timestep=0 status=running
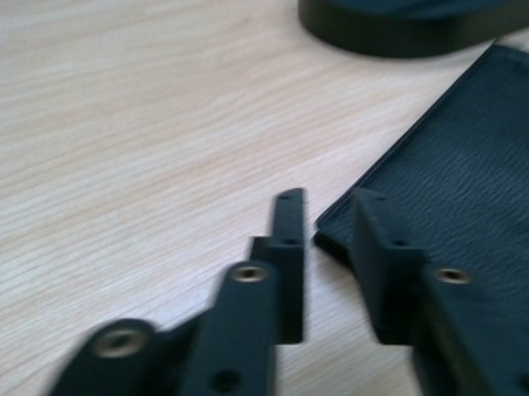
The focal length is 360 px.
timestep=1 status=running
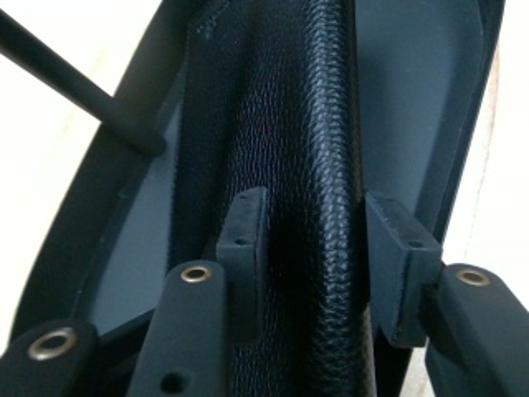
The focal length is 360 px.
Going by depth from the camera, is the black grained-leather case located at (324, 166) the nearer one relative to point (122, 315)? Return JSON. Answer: {"result": true}
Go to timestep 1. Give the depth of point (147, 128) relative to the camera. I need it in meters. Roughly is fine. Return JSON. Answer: {"result_m": 0.18}
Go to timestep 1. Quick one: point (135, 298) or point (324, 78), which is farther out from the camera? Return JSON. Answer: {"result": "point (135, 298)"}
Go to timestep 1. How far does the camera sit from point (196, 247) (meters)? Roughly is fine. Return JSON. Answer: {"result_m": 0.15}
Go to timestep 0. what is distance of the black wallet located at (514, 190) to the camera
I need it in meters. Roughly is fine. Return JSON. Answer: {"result_m": 0.15}
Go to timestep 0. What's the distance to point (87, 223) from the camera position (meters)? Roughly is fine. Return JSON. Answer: {"result_m": 0.17}
